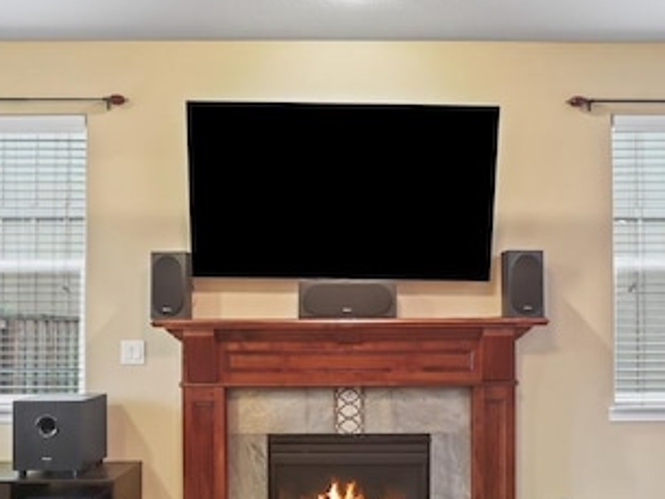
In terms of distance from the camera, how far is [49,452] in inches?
128

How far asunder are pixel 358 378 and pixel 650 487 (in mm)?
1612

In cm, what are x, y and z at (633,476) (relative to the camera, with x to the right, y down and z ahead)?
(154, 116, 364)

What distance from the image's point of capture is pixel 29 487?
3.24 metres

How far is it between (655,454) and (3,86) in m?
3.82

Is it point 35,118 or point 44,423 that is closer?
point 44,423

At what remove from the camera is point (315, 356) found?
356 cm

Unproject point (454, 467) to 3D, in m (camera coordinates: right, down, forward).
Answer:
(0.61, 1.10, 3.60)

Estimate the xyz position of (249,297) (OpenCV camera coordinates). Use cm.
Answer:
(-42, 25, 375)

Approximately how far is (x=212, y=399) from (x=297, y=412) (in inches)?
16.8

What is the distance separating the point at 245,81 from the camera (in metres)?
3.88

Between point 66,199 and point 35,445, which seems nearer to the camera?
point 35,445

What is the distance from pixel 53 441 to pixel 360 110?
81.8 inches

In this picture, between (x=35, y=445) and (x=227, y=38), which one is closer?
(x=35, y=445)

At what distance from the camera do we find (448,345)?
3.56m

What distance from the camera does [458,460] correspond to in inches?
142

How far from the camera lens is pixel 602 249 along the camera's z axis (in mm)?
3761

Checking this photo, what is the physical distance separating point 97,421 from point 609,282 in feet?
8.61

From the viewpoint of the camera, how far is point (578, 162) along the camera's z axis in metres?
3.81

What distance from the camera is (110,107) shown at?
3884mm

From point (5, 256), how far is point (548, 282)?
2796 millimetres
